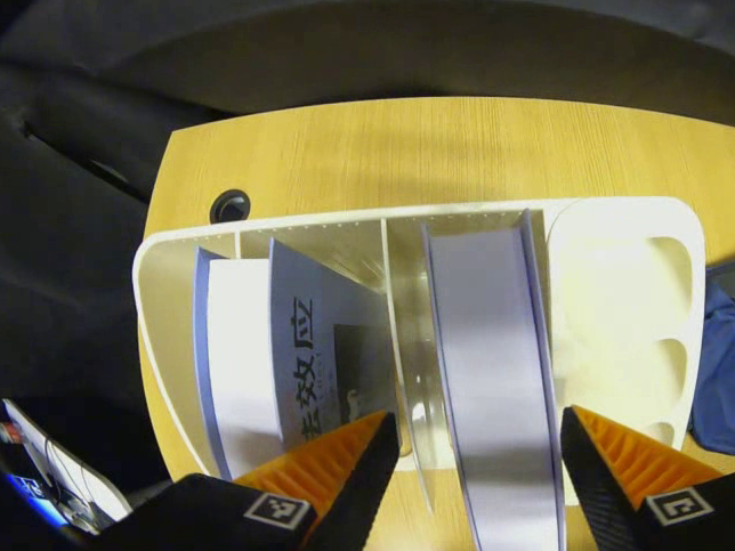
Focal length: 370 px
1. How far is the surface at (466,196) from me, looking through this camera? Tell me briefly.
34.5 centimeters or so.
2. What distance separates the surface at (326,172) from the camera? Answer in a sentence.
The camera is 36.9 centimeters from the surface at (326,172).
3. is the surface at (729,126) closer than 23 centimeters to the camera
No
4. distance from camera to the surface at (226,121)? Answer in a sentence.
I'd say 40.6 centimeters.
